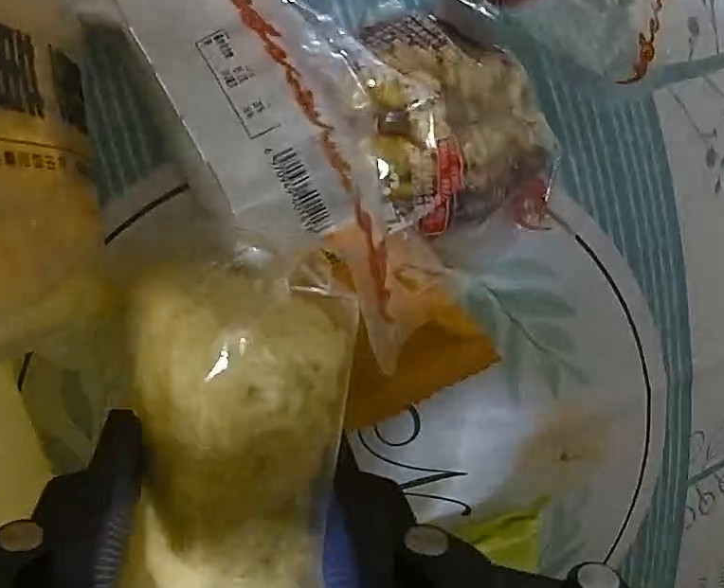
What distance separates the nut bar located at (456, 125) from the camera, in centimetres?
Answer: The camera is 10.4cm from the nut bar located at (456, 125).
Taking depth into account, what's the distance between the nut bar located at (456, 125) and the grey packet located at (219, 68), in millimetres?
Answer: Roughly 52mm.
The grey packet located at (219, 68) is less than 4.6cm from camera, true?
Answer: no
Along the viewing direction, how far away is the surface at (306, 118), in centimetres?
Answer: 12.1cm, roughly.
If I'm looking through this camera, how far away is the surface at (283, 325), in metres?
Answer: It's 0.103m away.
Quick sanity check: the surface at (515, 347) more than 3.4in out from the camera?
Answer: yes
